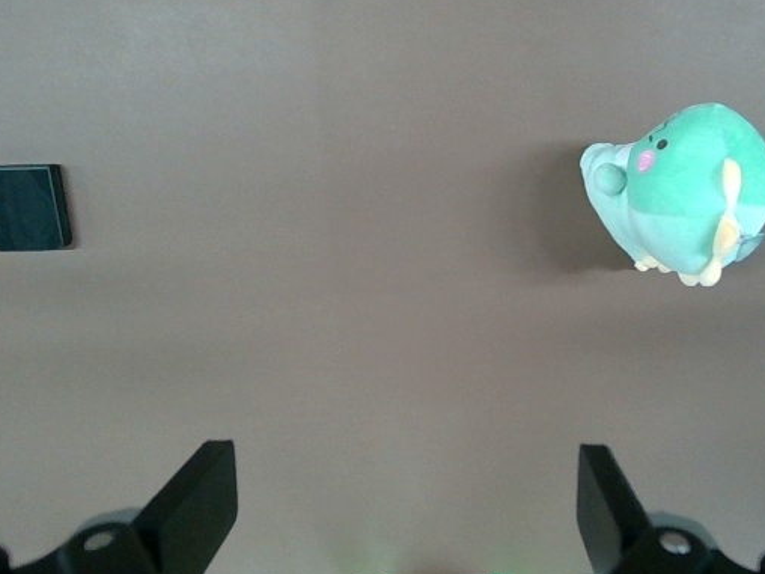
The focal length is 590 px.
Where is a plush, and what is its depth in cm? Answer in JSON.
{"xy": [682, 198], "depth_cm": 40.8}
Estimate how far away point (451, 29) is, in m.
0.545
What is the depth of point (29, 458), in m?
0.645
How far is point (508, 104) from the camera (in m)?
0.561
